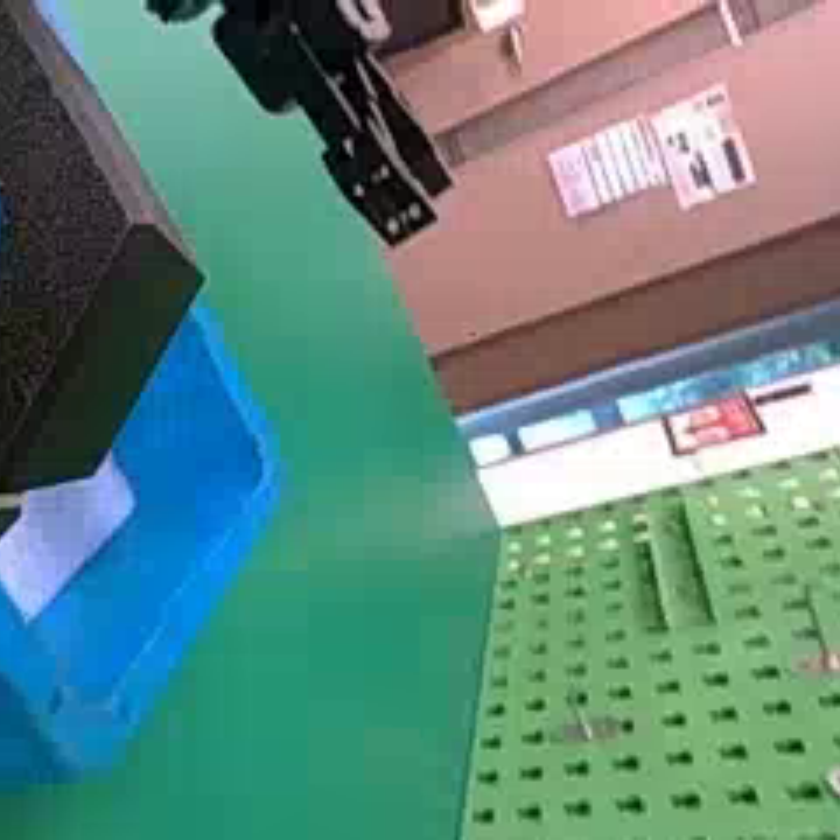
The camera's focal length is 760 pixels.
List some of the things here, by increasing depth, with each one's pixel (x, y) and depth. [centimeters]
metal pegboard hook: [582, 729]; 84.2 cm
red sign: [701, 428]; 153.8 cm
white paper: [705, 152]; 243.4 cm
white paper: [649, 148]; 249.0 cm
white paper: [572, 176]; 258.8 cm

